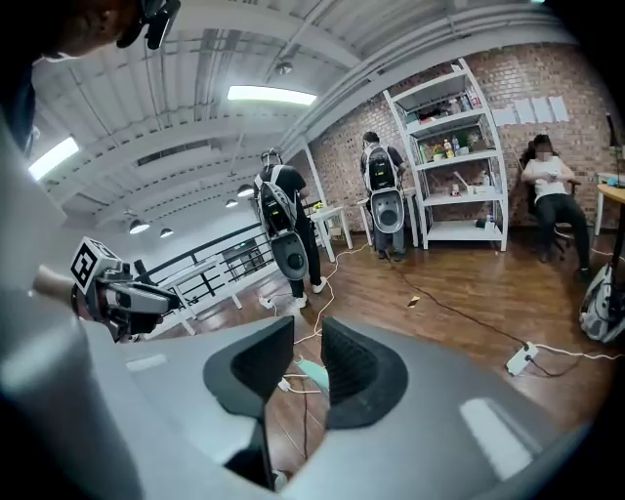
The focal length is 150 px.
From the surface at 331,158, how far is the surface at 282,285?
2.53 metres
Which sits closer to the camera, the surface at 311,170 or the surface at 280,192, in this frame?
The surface at 280,192
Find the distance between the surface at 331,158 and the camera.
2.69 metres
